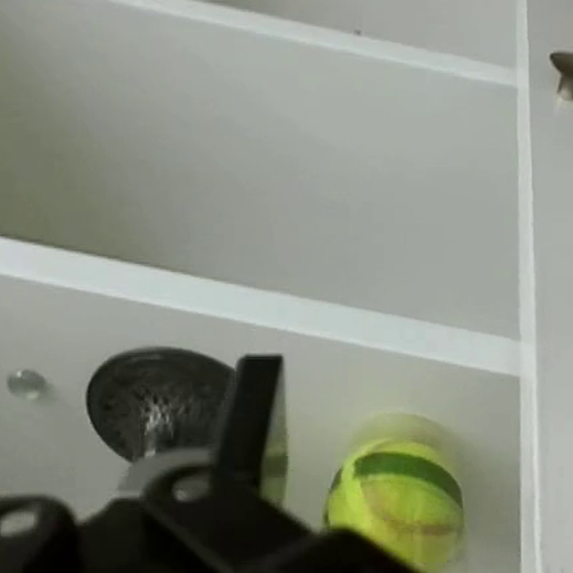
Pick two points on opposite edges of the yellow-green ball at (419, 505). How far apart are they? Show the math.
Real size ≈ 5.9 cm
Edges: (341, 468), (462, 526)
Apparent size = √((462 − 341)² + (526 − 468)²) = 134 px
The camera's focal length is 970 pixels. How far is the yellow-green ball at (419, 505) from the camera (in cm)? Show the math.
Distance = focal length × real size ÷ apparent size = 970 × 5.9 ÷ 134 = 42.7 cm
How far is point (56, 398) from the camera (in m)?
0.481
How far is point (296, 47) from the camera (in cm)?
66.4
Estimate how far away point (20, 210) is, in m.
0.780
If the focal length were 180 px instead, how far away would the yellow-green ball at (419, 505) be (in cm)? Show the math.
Distance = focal length × real size ÷ apparent size = 180 × 5.9 ÷ 134 = 7.9 cm
